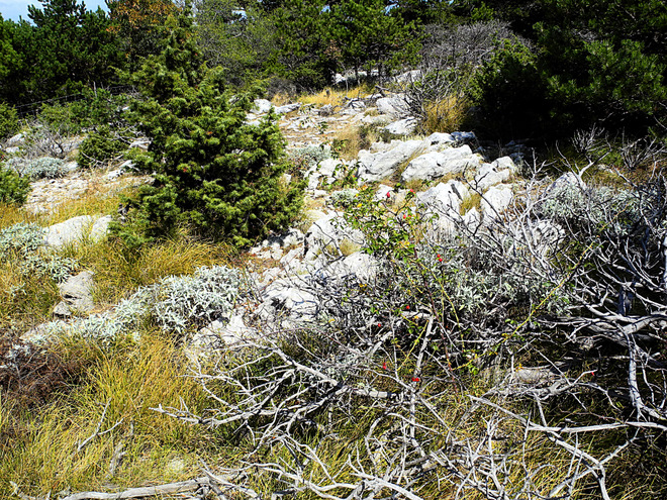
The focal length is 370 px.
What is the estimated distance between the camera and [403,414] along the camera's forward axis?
7.38ft

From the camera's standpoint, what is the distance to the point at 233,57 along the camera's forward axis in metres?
13.4

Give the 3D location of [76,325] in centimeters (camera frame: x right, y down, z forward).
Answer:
(-232, 68, 337)

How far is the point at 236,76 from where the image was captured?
1382 centimetres

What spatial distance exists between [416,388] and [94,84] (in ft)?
53.3

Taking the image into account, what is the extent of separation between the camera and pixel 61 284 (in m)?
4.10

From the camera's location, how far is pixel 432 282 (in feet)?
8.16

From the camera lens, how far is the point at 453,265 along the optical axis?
271 cm

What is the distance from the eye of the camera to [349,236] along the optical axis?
421 cm

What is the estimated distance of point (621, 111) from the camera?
5.11 m

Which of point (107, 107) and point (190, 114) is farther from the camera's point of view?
point (107, 107)

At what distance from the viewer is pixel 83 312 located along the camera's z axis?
3.81 metres

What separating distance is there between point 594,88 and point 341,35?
29.8 ft

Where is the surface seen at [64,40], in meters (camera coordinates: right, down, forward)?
(-10.17, -7.90, 14.13)

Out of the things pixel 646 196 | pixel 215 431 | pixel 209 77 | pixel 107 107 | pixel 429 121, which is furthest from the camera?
pixel 107 107

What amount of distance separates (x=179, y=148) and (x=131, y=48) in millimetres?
14302

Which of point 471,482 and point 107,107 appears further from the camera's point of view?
point 107,107

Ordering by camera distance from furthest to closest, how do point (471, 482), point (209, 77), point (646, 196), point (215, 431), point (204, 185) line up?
point (209, 77)
point (204, 185)
point (646, 196)
point (215, 431)
point (471, 482)

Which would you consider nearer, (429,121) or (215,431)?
(215,431)

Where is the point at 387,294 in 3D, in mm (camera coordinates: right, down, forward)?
(377, 310, 2609)

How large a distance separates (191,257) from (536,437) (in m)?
3.61

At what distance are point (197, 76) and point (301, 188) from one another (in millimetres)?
2350

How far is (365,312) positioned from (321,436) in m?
0.83
